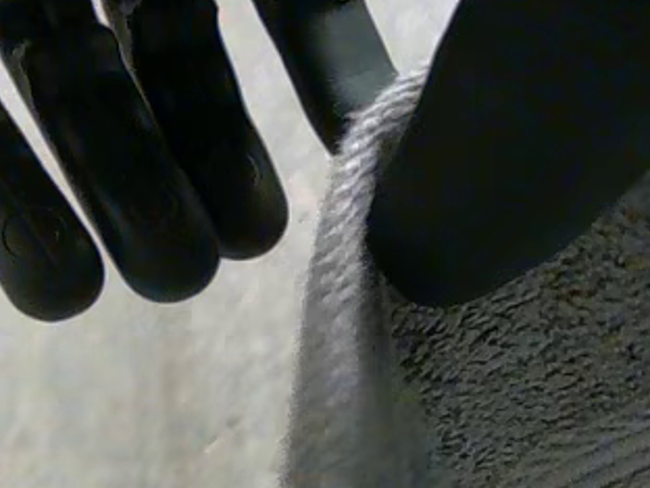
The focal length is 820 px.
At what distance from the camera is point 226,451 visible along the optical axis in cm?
71.0

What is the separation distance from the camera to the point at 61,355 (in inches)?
26.32

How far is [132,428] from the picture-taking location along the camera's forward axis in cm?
68.1

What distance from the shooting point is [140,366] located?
0.694 metres

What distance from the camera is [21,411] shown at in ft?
2.122

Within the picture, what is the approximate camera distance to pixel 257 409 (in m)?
0.729

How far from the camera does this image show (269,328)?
0.749 m

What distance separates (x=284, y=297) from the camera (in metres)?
0.760

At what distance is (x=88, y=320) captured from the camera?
2.239 feet
